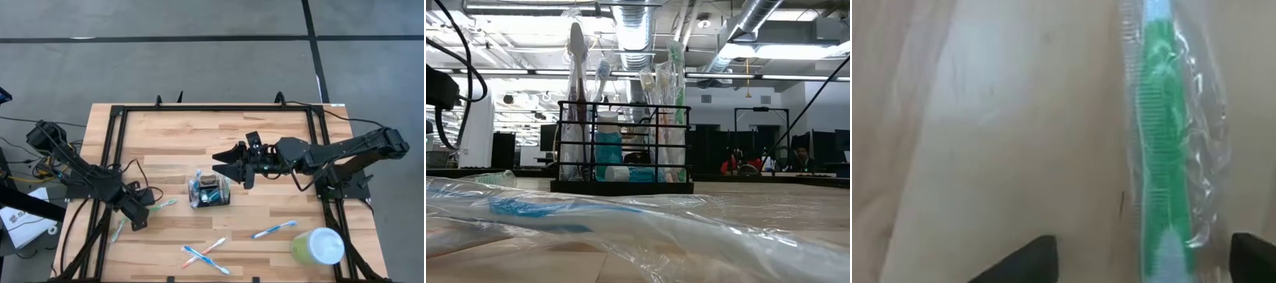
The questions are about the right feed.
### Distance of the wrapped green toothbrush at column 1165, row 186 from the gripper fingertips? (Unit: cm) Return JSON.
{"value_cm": 2.1}

